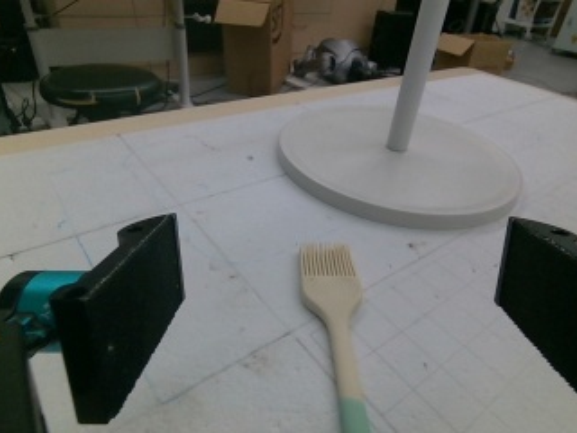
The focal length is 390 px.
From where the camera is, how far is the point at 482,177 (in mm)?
314

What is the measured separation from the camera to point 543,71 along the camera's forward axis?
123.32 inches

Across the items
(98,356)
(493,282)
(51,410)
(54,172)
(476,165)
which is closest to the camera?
(98,356)

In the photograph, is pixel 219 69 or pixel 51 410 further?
pixel 219 69

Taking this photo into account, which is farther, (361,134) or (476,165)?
(361,134)

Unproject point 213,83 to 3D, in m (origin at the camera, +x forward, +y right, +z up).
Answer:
(2.423, -0.459, 0.816)

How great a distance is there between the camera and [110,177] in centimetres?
29.1

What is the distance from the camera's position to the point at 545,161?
382mm

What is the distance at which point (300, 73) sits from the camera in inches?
101.81

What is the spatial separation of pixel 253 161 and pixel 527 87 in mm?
540

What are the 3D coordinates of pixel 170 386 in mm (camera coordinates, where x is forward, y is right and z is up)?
(160, -48, -69)

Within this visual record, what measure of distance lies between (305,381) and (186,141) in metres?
0.25

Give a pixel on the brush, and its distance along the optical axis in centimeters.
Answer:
(334, 307), 19.5 centimeters

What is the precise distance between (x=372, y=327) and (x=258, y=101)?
1.091 ft

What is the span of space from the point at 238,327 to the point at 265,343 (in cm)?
1.6

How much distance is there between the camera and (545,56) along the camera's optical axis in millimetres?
3584

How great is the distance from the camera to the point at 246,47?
2.22 meters

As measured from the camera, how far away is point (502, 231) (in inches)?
10.64
